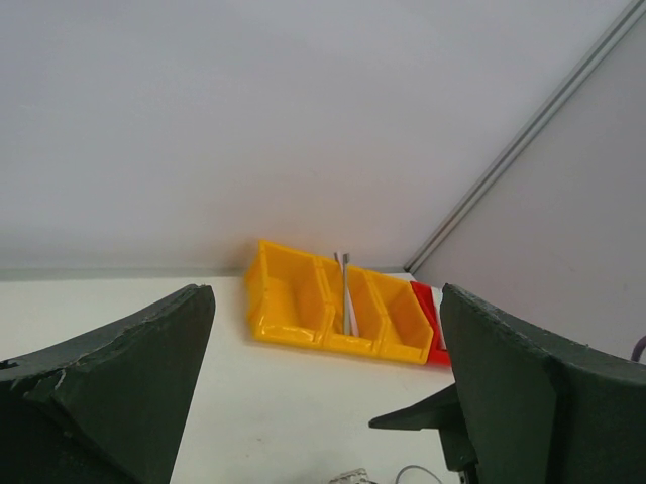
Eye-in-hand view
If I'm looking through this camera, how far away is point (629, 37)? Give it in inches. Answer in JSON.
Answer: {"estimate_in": 30.7}
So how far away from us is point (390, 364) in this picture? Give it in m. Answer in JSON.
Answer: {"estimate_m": 0.763}
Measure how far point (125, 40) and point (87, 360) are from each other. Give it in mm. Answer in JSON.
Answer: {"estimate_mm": 442}
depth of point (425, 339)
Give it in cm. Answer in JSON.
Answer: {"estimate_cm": 78.2}
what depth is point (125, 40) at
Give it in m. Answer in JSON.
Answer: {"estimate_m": 0.412}
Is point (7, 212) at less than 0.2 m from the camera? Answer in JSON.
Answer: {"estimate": false}
